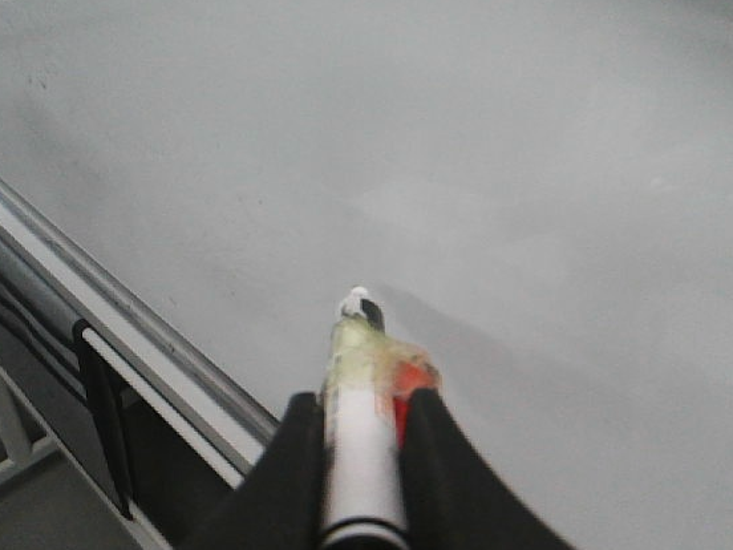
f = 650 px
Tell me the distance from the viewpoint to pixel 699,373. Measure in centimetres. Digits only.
16.6
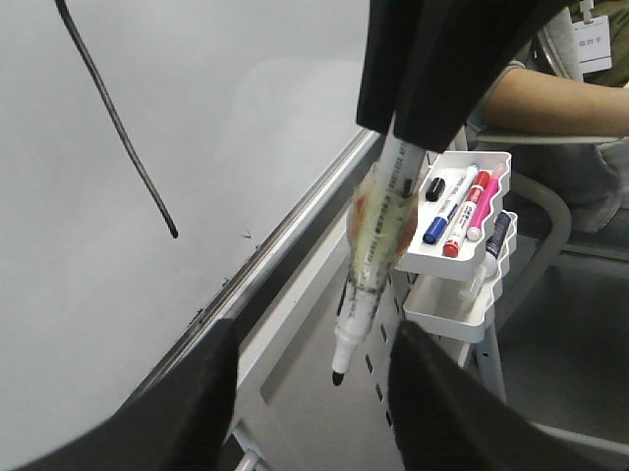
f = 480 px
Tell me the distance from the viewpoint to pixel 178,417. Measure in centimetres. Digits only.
7.2
